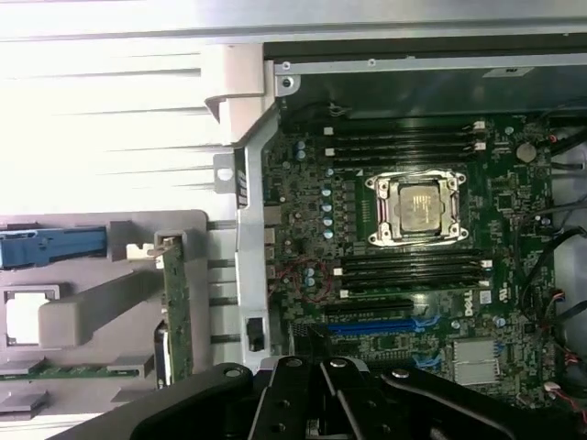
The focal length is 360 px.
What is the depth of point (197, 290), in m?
0.37
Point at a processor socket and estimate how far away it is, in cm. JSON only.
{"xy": [416, 201], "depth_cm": 35.4}
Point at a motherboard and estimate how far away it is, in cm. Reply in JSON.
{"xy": [392, 215], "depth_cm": 35.5}
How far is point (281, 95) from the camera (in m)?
0.21
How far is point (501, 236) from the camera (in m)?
0.36
